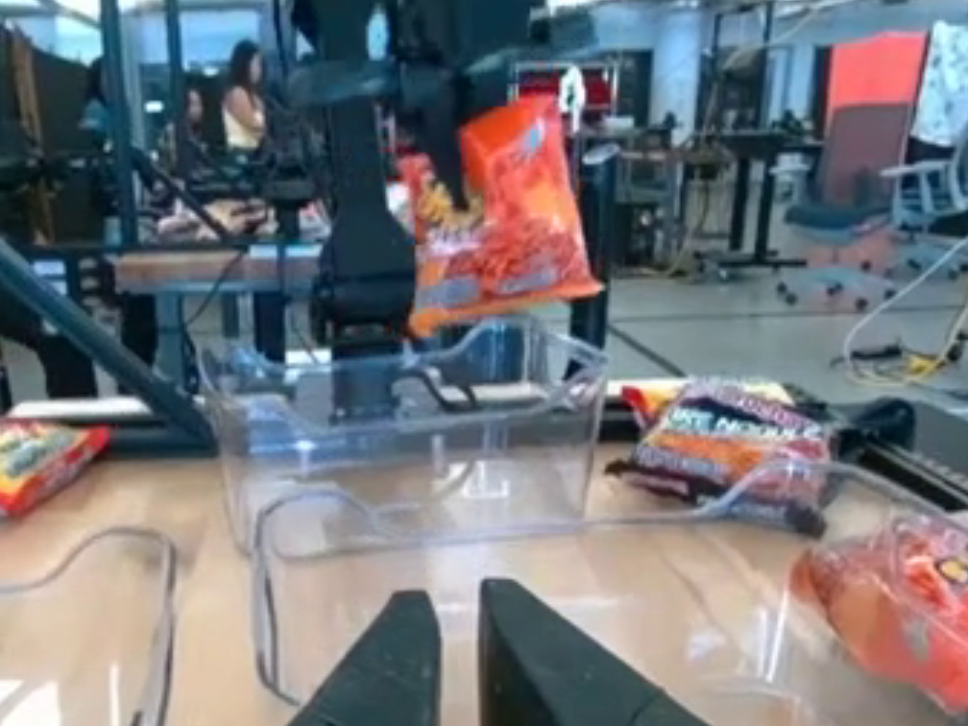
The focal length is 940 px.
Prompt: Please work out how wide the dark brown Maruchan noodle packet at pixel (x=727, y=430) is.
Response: Approximately 11.5 cm

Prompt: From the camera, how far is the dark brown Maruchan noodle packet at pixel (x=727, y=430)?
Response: Approximately 62.6 cm

